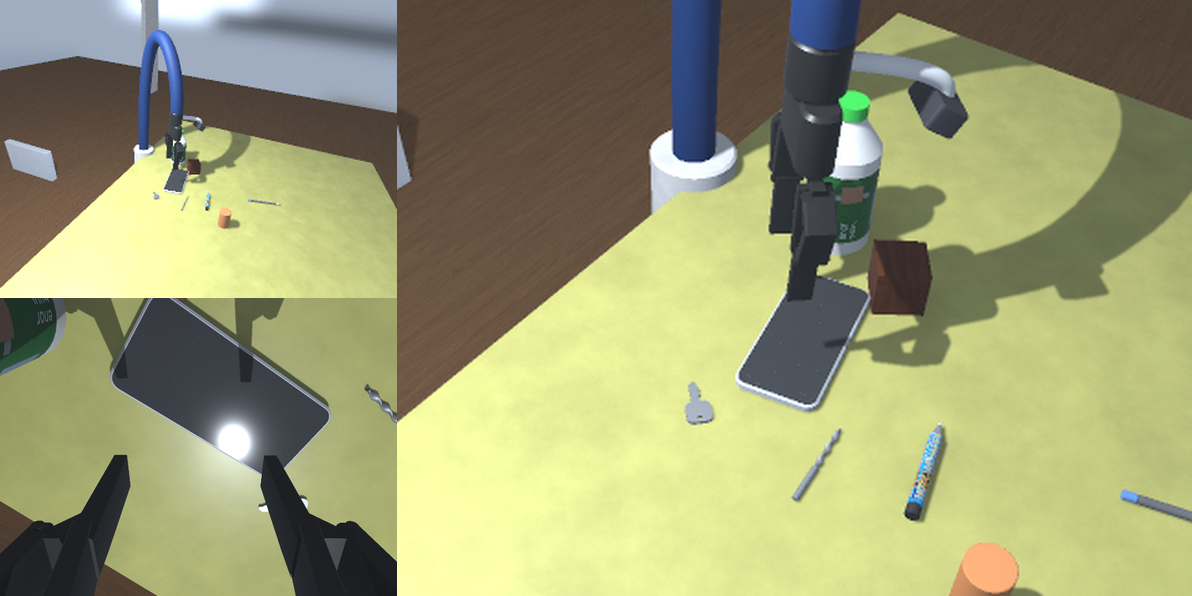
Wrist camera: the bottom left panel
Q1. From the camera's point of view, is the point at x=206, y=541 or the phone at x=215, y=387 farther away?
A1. the point at x=206, y=541

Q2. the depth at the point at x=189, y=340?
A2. around 20.2cm

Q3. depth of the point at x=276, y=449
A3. around 24.0cm

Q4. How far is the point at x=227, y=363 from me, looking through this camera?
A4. around 20.9cm

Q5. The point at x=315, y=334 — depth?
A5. around 20.6cm

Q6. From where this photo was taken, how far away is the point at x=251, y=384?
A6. around 21.5cm

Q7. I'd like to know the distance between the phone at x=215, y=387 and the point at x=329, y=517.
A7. around 16.6cm

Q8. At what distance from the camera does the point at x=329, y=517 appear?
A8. around 28.2cm

